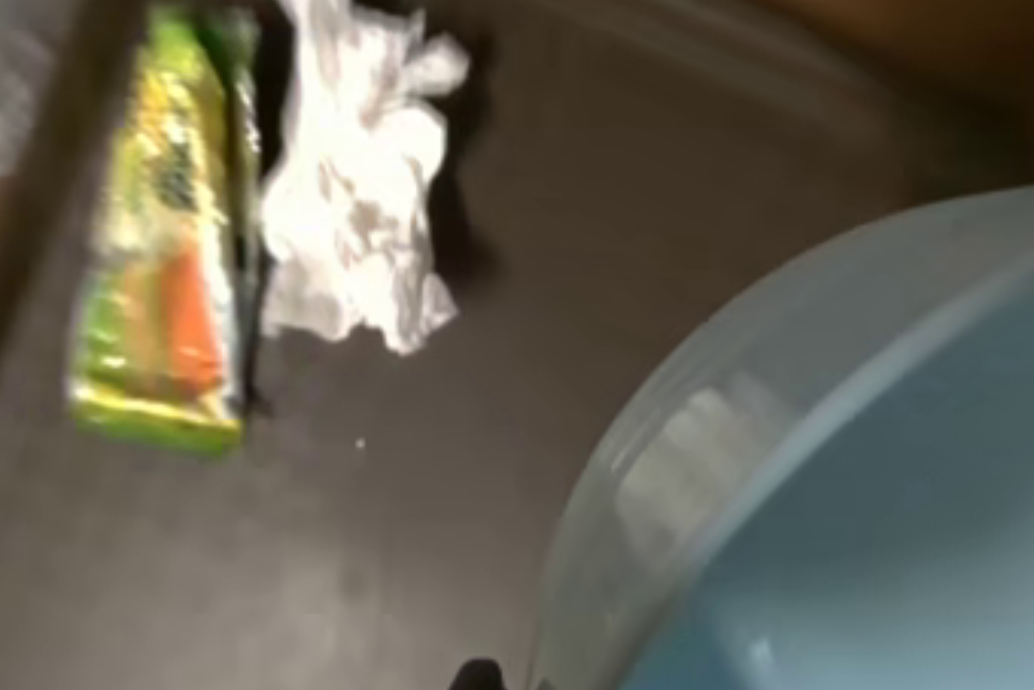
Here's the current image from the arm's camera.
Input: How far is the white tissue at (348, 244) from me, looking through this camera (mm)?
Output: 282 mm, roughly.
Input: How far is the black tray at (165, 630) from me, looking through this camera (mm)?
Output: 325 mm, roughly.
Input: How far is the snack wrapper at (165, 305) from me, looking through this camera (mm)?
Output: 308 mm, roughly.
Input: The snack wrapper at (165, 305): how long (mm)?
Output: I'd say 130 mm.
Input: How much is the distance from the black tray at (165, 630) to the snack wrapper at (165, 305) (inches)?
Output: Close to 4.2 in.
